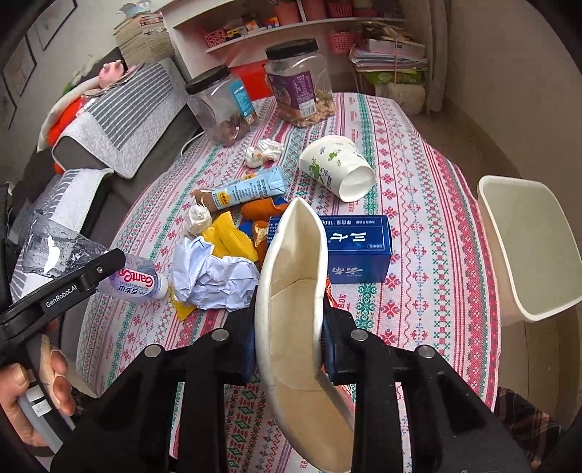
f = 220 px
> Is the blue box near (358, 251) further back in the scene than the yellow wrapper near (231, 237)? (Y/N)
N
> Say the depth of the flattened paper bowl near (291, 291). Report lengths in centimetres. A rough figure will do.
I'd say 11cm.
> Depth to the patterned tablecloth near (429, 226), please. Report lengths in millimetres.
Depth: 227mm.
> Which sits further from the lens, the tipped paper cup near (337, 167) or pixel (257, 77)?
Looks like pixel (257, 77).
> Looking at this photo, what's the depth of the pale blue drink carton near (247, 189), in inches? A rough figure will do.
It's roughly 11in from the lens.
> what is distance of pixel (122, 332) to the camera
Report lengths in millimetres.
242mm from the camera.
